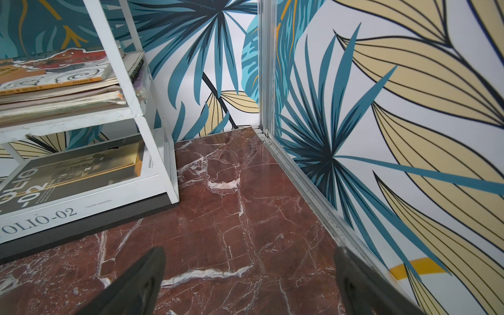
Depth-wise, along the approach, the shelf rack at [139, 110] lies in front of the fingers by 14.7 centimetres.
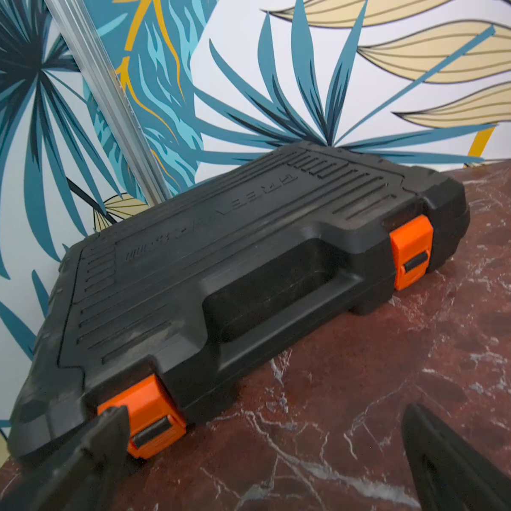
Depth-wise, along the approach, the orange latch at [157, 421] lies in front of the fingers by 5.6 centimetres.
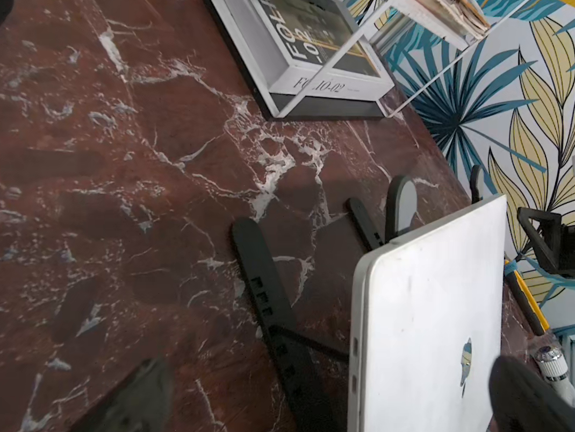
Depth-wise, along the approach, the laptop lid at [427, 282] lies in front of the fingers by 8.6 centimetres.
